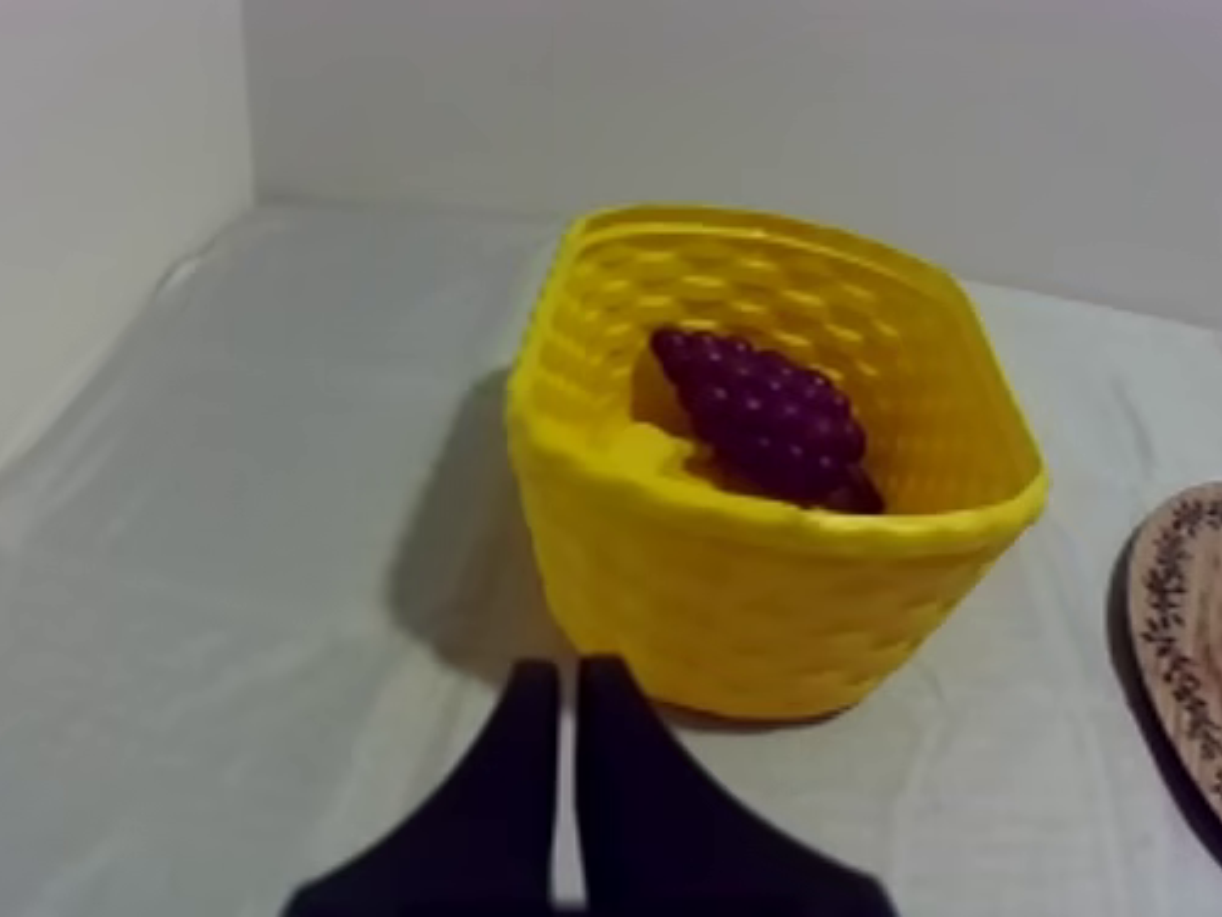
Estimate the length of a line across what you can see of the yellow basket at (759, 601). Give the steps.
True size ≈ 16.9 cm
Edge pixels: (510, 379), (997, 553)
Size in pixels = sqrt((997 - 510)^2 + (553 - 379)^2) = 517 px
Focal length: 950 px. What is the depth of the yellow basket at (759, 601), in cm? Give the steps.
Distance = focal length * true size / size in pixels = 950 * 16.9 / 517 = 31.1 cm
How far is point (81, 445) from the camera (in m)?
0.47
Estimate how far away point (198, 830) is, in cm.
29.5
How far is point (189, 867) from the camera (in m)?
0.28
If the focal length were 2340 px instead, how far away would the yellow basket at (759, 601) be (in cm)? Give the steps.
Distance = focal length * true size / size in pixels = 2340 * 16.9 / 517 = 76.5 cm
